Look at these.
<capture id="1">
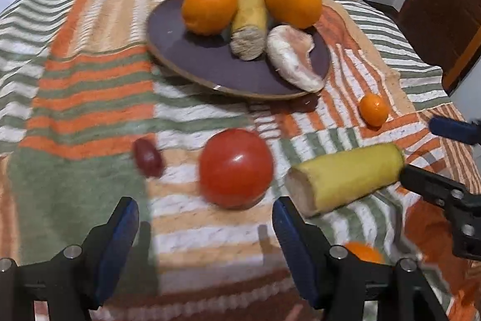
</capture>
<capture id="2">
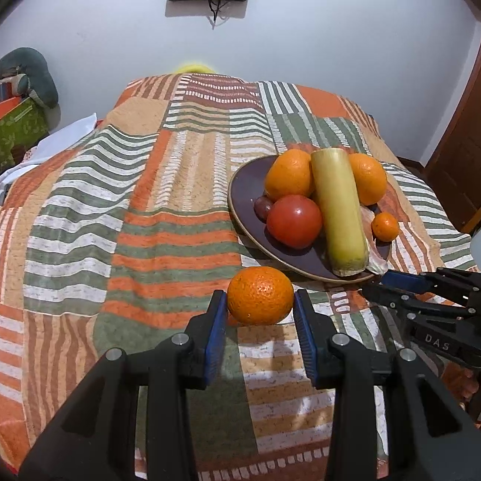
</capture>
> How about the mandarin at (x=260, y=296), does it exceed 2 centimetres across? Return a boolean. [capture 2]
true
